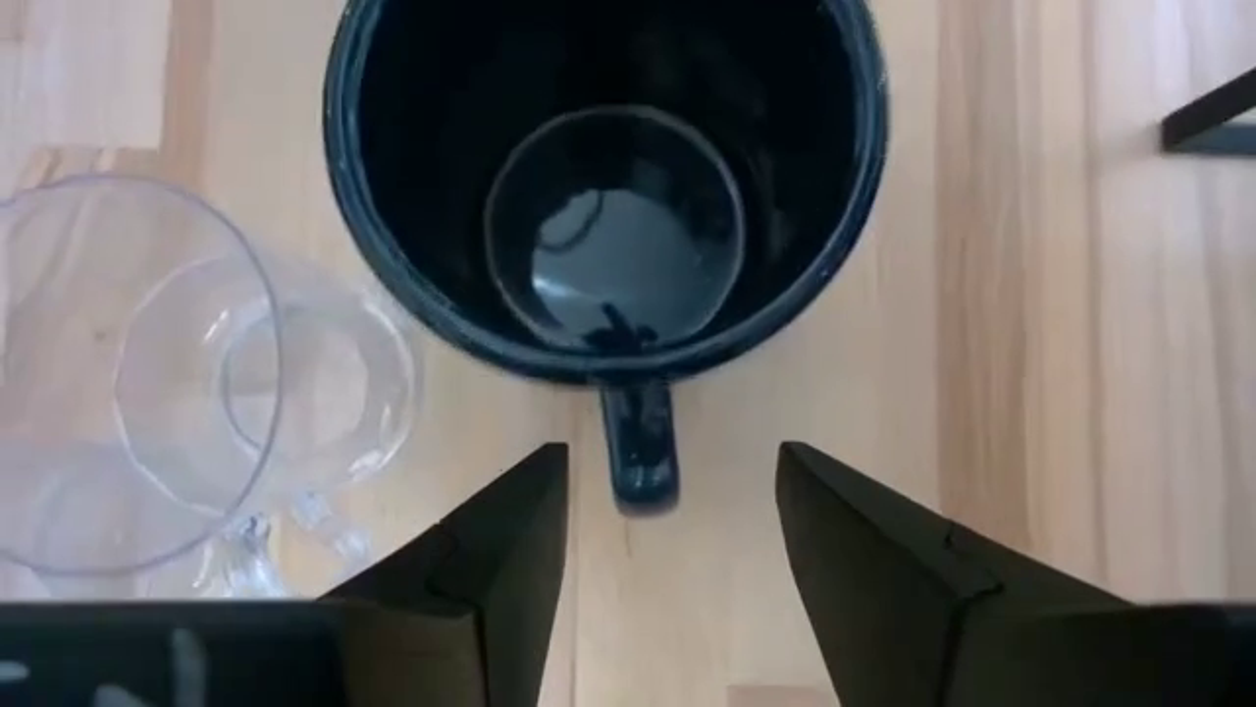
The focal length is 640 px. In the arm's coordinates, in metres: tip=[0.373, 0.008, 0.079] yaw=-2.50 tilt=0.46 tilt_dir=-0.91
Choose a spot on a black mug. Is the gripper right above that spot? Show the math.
Black mug: pixel (609, 158)
Where the gripper would land: (659, 449)
Offset right in the image ~ -0.015 m
Offset up in the image ~ 0.076 m
Image right, in the arm's axes = (cos(yaw), sin(yaw)) = (cos(-2.50), sin(-2.50)) = (-0.801, -0.598)
Image up, in the arm's axes = (-sin(yaw), cos(yaw)) = (0.598, -0.801)
Move = offset right * image right + offset up * image up = -0.015 * (-0.801, -0.598) + 0.076 * (0.598, -0.801) = (0.057, -0.052) m
Goal = tip + move = (0.373, 0.008) + (0.057, -0.052) = (0.430, -0.044) m
Distance to move = sqrt(0.057**2 + (-0.052)**2) = 0.077 m
Lined up (within 0.02 m)? 0.077 >= 0.02, so no
